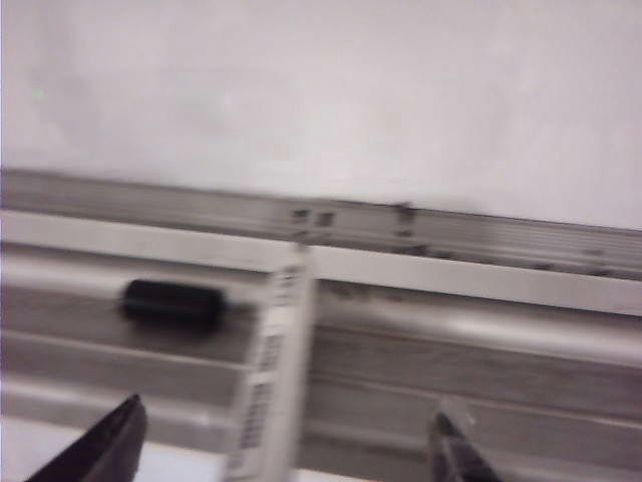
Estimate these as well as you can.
Question: Is the whiteboard tray located at [482, 350] beyond where the jaws end up after a 20 mm advance along their pointing direction? (Y/N)
Answer: Y

Question: Quick check: fingertips to the marker located at [272, 372], along the approach axis, how far? (Unit: mm)
Answer: Approximately 7 mm.

Question: Is the whiteboard tray located at [482, 350] left or right of the robot hand?
Answer: Easy: right.

